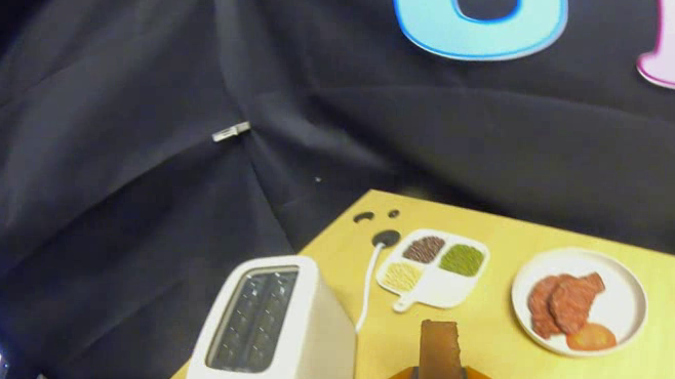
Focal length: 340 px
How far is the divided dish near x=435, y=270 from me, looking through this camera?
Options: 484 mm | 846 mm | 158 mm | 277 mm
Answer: 484 mm
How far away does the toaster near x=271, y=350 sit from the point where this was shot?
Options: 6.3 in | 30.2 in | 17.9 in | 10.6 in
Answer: 10.6 in
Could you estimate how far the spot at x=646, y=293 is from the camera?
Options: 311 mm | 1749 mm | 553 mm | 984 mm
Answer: 311 mm
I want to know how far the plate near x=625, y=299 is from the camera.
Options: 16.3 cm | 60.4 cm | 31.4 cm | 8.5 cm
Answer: 31.4 cm
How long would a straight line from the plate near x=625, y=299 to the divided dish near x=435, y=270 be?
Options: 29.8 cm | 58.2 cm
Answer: 29.8 cm
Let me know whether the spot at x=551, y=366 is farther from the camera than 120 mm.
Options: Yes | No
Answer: Yes
